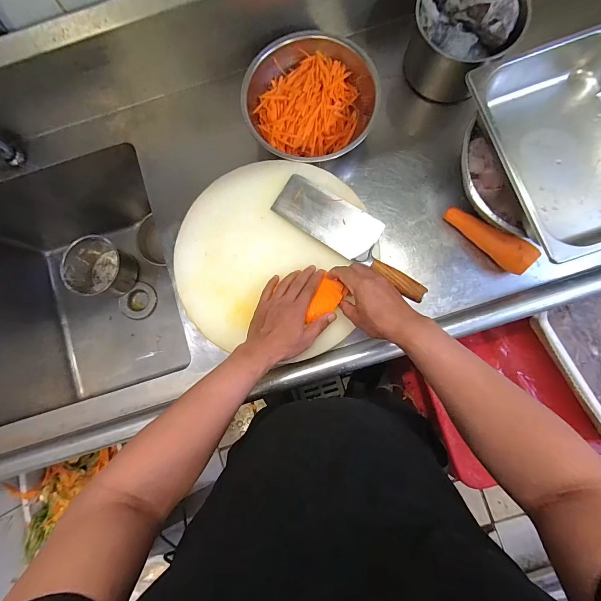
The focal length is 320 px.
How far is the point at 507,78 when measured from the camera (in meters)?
0.51

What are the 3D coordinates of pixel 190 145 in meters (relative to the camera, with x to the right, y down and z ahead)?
(-0.238, -0.337, 0.702)

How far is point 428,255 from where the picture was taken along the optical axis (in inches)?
25.00

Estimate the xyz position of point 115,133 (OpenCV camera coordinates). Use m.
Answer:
(-0.398, -0.360, 0.693)

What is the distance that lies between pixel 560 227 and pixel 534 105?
221mm

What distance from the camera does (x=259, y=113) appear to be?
2.039ft

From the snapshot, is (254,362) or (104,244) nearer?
(254,362)

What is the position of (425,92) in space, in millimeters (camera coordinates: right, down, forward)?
(254, -424, 657)

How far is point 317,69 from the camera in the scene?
2.017 ft

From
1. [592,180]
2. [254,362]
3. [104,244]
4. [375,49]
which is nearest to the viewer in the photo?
[254,362]

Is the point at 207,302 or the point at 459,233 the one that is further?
the point at 459,233

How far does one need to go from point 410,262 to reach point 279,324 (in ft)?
1.00

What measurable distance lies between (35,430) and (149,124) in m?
0.64

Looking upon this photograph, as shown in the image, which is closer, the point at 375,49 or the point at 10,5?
the point at 10,5

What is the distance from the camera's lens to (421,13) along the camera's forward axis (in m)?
0.56

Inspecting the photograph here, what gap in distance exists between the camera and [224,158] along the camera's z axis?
73.6cm

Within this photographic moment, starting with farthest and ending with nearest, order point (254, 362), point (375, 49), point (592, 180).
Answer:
point (375, 49), point (592, 180), point (254, 362)

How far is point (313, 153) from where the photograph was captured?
0.63 metres

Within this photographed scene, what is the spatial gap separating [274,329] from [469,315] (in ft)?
1.20

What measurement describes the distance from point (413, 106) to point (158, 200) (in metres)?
0.61

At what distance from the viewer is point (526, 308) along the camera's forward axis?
58.5 centimetres

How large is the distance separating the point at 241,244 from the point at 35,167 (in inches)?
20.44

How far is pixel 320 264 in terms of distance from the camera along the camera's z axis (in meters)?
0.56
